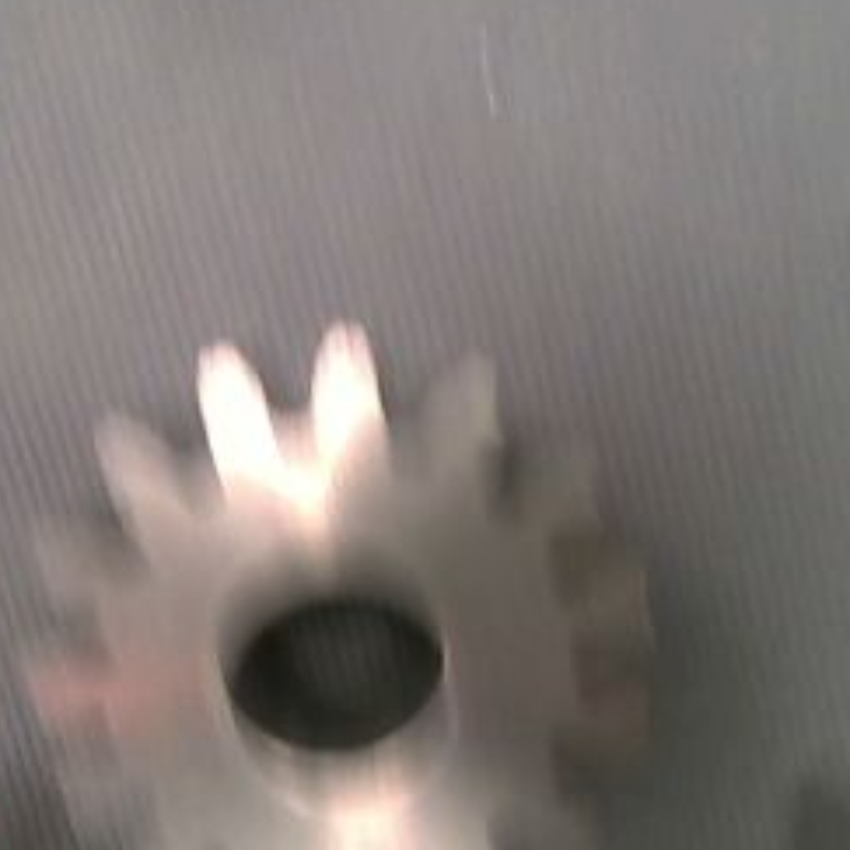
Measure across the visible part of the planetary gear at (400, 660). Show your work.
Actual size ≈ 4.7 cm
Edges: (63, 632), (645, 681)
Apparent size = √((645 - 63)² + (681 - 632)²) = 584 px
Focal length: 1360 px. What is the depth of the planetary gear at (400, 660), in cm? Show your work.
Depth = focal length × actual size / apparent size = 1360 × 4.7 / 584 = 10.9 cm
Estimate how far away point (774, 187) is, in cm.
10.8
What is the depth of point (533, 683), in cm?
10.4
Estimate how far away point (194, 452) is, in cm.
11.1
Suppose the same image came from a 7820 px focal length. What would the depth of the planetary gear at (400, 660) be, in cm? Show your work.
Depth = focal length × actual size / apparent size = 7820 × 4.7 / 584 = 62.9 cm
